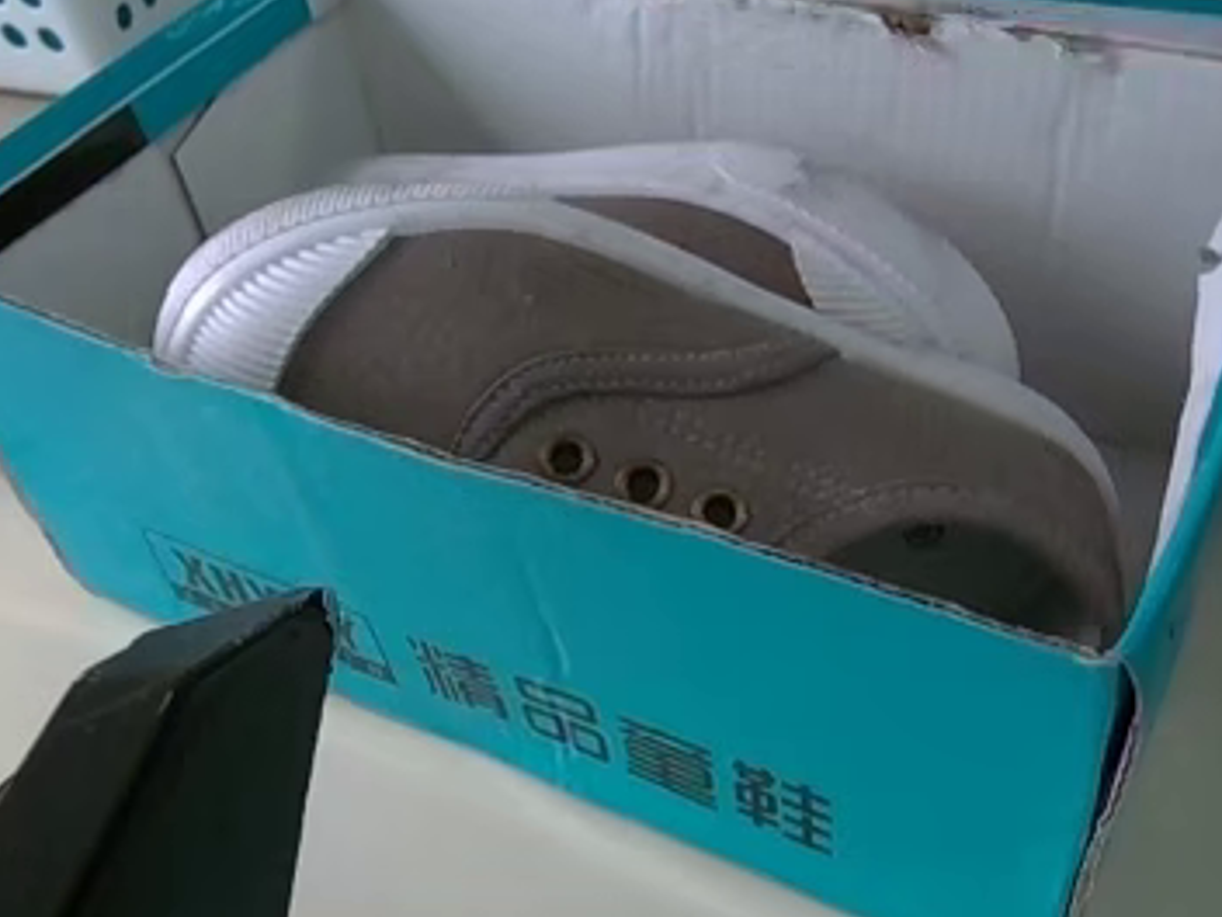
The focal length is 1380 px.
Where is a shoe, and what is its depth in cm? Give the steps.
Location: (702, 328)
Edge pixels: (281, 201), (1095, 449)
Span in pixels = sqrt((1095 - 281)^2 + (449 - 201)^2) = 851 px
Real span ≈ 12.3 cm
Distance = focal length * real span / span in pixels = 1380 * 12.3 / 851 = 19.9 cm
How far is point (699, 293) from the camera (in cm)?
19.8
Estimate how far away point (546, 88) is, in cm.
26.4
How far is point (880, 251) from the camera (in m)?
0.216
